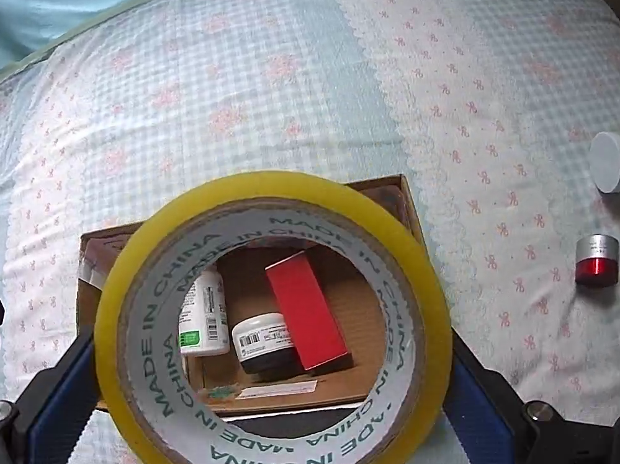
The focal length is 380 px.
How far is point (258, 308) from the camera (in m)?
0.38
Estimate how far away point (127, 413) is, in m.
0.09
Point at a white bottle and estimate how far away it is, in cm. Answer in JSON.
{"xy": [205, 315], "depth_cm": 34.9}
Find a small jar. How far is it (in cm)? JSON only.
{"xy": [264, 342], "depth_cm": 32.2}
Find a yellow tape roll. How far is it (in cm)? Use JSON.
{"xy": [143, 259], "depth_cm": 9.6}
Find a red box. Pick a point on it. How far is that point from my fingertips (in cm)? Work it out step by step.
Where the fingertips would meet: pixel (270, 328), depth ≈ 12.9 cm
Red box: pixel (307, 318), depth ≈ 33.0 cm
Forward = object depth − fingertip depth = 33.0 − 12.9 = 20.1 cm
Right of the fingertips ≈ 3.5 cm
Down from the fingertips ≈ 4.7 cm
Distance = √(forward² + right² + down²) = √(20.1² + 3.5² + 4.7²) = 20.9 cm
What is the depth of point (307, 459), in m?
0.10
